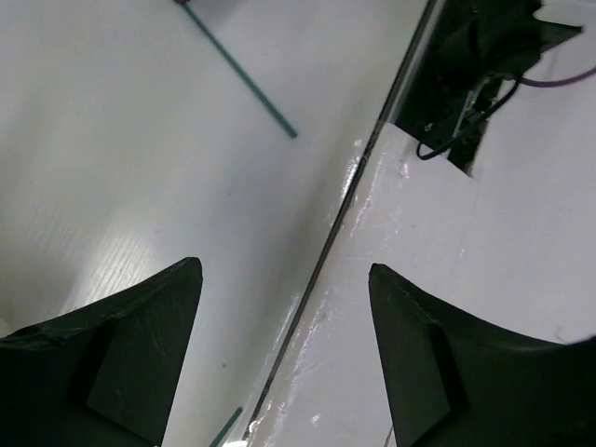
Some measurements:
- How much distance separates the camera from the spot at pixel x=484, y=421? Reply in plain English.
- I'd estimate 0.061 m.
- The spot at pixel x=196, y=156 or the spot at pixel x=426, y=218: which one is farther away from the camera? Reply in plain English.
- Farther: the spot at pixel x=426, y=218
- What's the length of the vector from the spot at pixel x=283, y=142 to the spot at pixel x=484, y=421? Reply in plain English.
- Around 0.331 m.
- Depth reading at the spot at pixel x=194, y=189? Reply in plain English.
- About 0.339 m from the camera.
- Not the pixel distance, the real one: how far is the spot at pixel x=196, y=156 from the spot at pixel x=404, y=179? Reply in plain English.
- Looks like 0.223 m.
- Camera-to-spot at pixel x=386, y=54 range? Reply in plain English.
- Around 0.408 m.
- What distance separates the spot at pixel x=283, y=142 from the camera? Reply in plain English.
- It's about 0.368 m away.
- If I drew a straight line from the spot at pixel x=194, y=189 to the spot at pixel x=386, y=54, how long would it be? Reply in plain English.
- It comes to 0.261 m.
